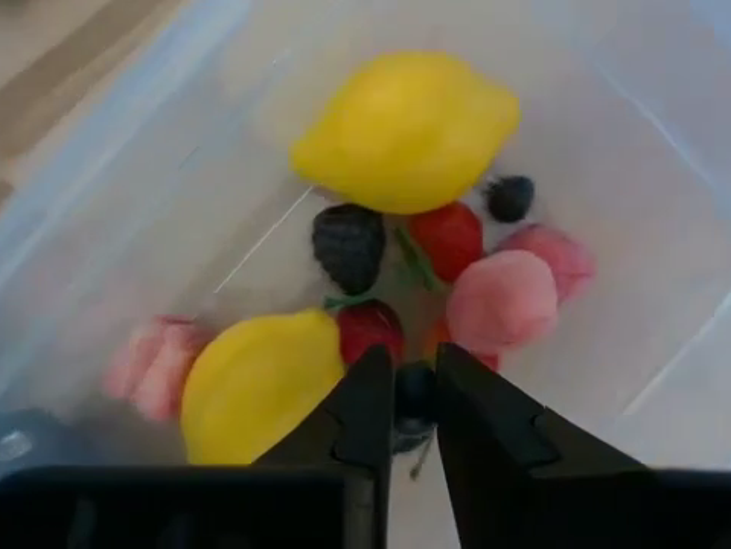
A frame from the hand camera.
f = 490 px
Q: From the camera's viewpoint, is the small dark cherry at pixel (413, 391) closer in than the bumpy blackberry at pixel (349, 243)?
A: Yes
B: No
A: A: Yes
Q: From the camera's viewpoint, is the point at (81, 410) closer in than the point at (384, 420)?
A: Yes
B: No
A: B: No
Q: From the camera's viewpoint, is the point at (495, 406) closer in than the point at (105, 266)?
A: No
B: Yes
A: B: Yes
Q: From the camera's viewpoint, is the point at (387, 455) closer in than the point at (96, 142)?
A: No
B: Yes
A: B: Yes
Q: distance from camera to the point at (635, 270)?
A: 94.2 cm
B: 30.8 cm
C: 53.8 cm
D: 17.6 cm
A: D: 17.6 cm
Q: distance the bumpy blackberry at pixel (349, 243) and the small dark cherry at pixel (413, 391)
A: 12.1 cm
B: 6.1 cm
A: B: 6.1 cm
